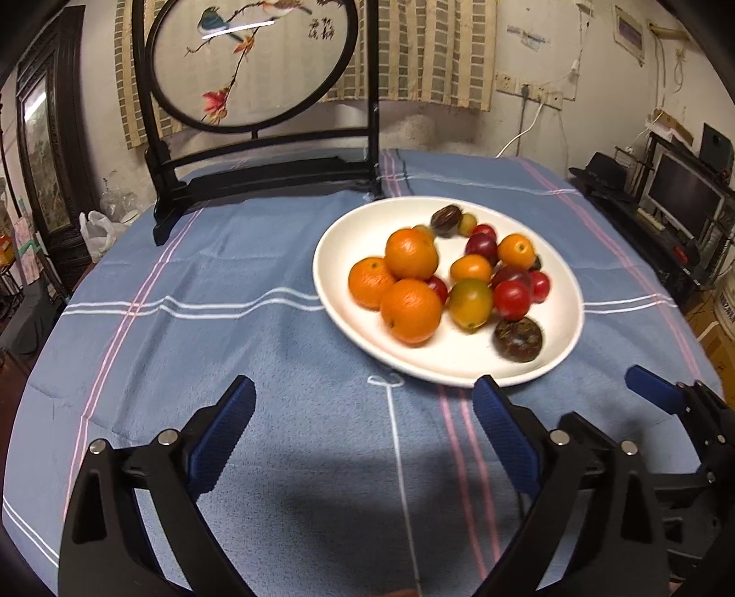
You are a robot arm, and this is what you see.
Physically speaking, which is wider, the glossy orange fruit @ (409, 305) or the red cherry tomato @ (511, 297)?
The glossy orange fruit.
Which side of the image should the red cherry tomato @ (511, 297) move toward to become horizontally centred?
Left.
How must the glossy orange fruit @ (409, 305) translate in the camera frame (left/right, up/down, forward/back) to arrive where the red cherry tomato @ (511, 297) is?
Right: 7.7 cm, up: 0.6 cm and back: 0.2 cm.
